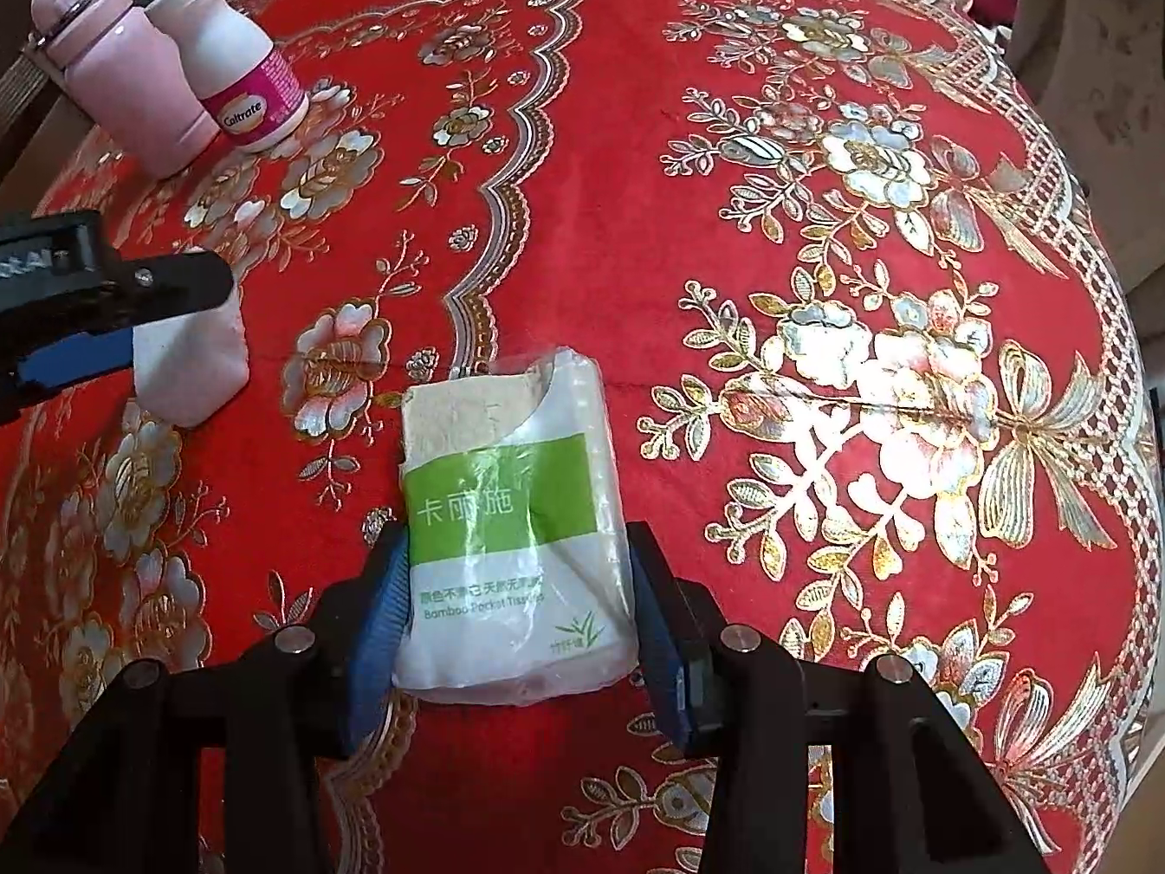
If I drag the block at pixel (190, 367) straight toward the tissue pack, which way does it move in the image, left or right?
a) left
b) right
b
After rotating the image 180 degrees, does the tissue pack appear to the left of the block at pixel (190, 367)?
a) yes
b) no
a
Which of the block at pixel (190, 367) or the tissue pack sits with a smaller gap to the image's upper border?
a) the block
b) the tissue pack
a
